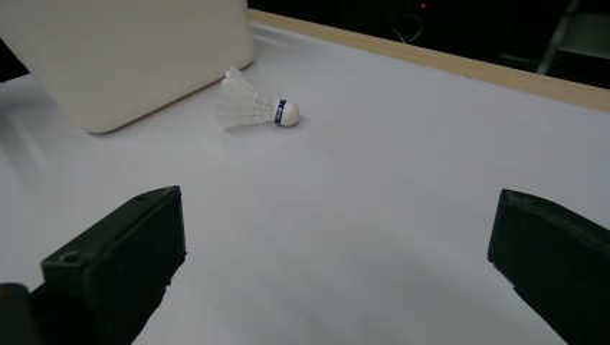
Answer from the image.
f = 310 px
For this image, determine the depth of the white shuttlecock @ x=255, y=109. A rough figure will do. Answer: 13 in
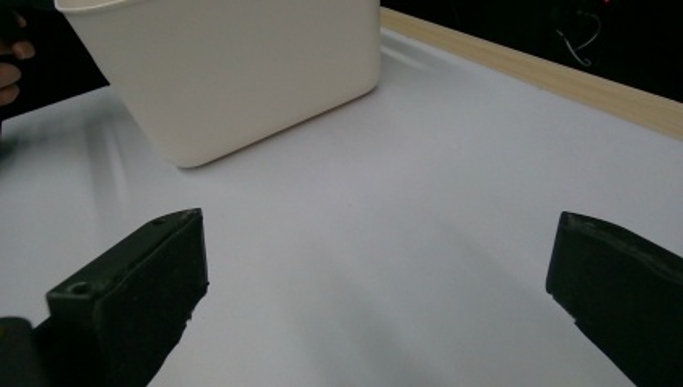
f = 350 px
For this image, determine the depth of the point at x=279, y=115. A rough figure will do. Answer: 13 in
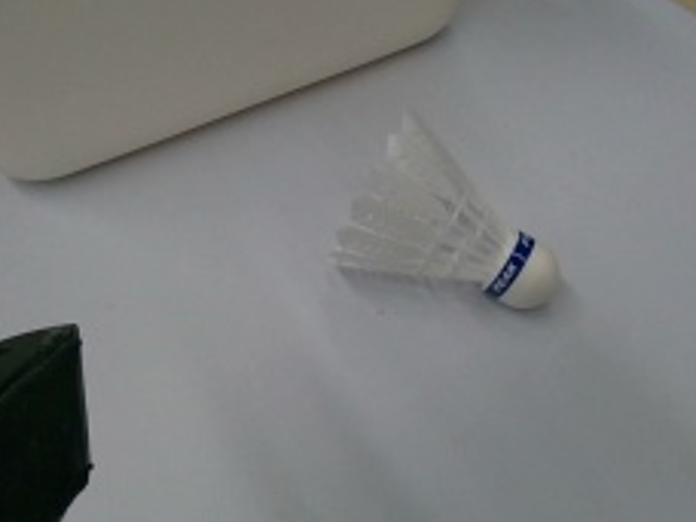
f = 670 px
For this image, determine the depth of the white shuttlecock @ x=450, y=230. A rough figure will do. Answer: 9 in
